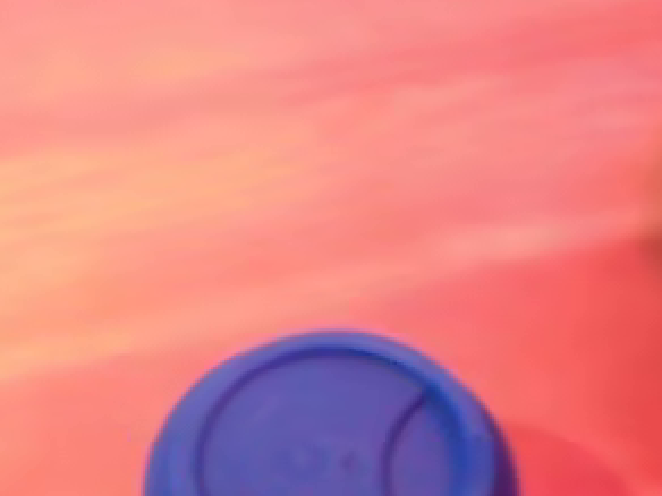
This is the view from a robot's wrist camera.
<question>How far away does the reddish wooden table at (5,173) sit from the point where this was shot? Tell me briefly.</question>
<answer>Close to 17.3 cm.</answer>
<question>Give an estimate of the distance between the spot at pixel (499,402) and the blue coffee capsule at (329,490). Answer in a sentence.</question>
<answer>The distance is about 6.6 cm.</answer>
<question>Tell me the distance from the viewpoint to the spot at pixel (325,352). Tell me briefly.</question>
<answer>About 9.8 cm from the camera.</answer>
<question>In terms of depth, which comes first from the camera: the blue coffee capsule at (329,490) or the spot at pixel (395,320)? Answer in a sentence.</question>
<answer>The blue coffee capsule at (329,490) is the nearer one.</answer>
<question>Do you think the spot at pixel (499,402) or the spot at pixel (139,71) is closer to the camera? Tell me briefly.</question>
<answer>Should be the spot at pixel (499,402).</answer>
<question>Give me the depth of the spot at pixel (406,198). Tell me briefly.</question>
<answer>Roughly 17.6 cm from the viewpoint.</answer>
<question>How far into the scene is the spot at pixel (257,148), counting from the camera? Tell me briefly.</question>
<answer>Maybe 18.2 cm.</answer>
